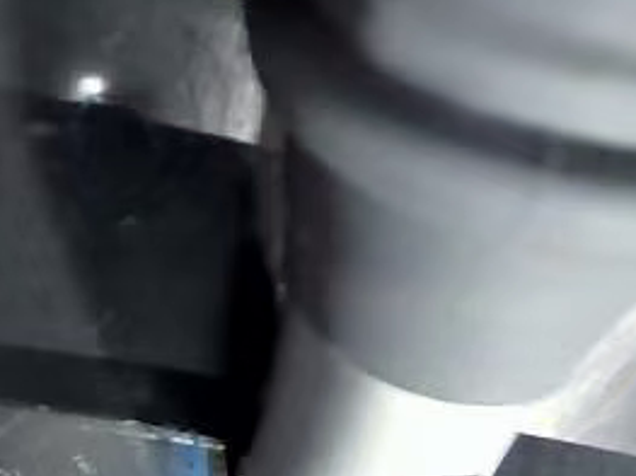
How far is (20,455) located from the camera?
0.288 feet

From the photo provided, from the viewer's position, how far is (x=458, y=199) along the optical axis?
0.130 feet

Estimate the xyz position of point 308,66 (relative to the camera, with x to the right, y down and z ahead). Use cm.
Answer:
(-0.1, -0.9, 4.1)

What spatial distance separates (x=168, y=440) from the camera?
3.54 inches

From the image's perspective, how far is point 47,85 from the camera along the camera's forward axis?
0.080 meters

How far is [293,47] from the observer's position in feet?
0.135

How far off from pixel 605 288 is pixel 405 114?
0.019 m

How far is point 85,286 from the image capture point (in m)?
0.086

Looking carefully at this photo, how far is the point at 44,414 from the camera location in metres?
0.088

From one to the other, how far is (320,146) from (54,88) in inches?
1.97

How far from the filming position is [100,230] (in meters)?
0.085

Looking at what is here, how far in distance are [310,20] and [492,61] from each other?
10mm

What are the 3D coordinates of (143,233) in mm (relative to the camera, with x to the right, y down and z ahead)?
(-21, -1, 86)

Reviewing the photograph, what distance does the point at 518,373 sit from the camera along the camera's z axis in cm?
5.4

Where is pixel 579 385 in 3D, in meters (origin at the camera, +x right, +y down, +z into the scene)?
(0.035, 0.020, 0.099)
